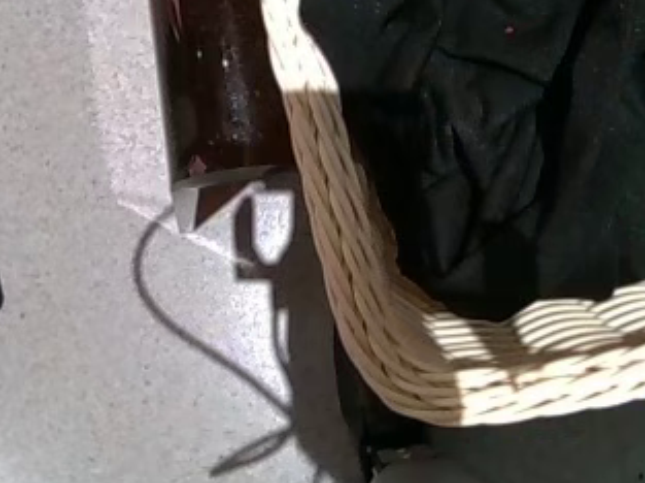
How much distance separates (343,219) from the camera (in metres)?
0.24

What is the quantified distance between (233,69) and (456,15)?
84mm

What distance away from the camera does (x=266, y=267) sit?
0.61 m

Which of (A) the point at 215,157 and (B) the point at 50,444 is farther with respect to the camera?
(B) the point at 50,444

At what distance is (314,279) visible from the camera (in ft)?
2.03

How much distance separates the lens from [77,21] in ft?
2.00

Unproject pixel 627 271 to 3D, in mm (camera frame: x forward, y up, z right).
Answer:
(270, -9, 97)

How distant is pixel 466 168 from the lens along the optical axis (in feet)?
0.80

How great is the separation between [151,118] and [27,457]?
0.28 m

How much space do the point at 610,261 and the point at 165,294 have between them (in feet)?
1.34

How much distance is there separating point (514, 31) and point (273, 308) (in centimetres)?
40.7

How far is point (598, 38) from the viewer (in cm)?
23.7

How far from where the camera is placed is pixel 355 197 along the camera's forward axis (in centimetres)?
23.6

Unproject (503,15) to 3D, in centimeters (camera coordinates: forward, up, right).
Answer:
(23.5, 6.5, 5.1)

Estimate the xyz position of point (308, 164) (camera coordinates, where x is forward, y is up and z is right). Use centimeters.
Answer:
(23.8, 2.3, -0.5)

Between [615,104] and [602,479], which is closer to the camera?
[615,104]

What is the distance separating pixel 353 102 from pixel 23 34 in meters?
0.46

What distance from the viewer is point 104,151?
61.3 cm

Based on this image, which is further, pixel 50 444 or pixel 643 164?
pixel 50 444

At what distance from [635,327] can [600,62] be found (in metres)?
0.08

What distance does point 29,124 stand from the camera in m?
0.61
